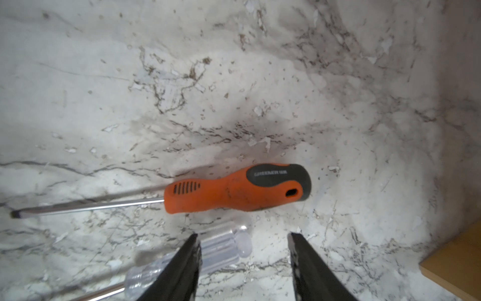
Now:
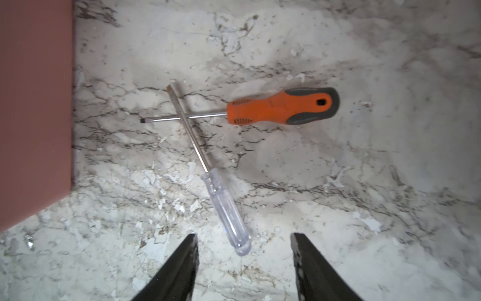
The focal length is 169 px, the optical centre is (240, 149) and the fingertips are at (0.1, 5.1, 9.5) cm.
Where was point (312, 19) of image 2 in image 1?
[281, 71]
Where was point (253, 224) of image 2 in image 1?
out of view
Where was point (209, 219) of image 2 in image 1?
out of view
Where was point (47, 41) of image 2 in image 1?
out of view
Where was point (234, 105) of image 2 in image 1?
[175, 194]
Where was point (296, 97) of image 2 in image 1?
[262, 188]
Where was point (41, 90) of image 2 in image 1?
out of view
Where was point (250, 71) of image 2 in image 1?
[200, 135]
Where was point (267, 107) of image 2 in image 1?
[224, 197]
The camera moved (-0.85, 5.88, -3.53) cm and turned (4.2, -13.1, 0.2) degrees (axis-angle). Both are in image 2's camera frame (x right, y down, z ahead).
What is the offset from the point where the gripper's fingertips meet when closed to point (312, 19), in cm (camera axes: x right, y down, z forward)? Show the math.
Match in image 1: (281, 71)
Lens distortion: small
Corrected for the turn = (281, 71) rotated by (-4.2, 13.1, -0.2) degrees = (323, 79)
Shift in y = 79 − 19 = 60 px
Pixels from centre = 79 − 149 = -70 px
Depth = (focal length × move down − pixels from centre × move ahead) ÷ shift = (169 × 5.88 − (-70) × (-3.53)) ÷ 60 = (993.72 − 247.1) ÷ 60 = 746.62 ÷ 60 = 12.4 cm
Right of the camera ≈ 5.2 cm
Down from the camera ≈ -8.9 cm
Offset = (right, down, depth) − fingertips = (5.2, -8.9, 12.4) − (0.1, 5.1, 9.5) = (5.1, -14.0, 2.9) cm
If I closed now, would that point be between the fingertips? no
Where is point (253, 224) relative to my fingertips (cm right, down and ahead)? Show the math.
Match in image 1: out of view, so can't triangulate
Depth ≈ 15.3 cm
Right of the camera ≈ 1.2 cm
Down from the camera ≈ 6.3 cm
Offset = (right, down, depth) − fingertips = (1.2, 6.3, 15.3) − (0.1, 5.1, 9.5) = (1.1, 1.2, 5.8) cm
If I closed now, would that point be between the fingertips? no
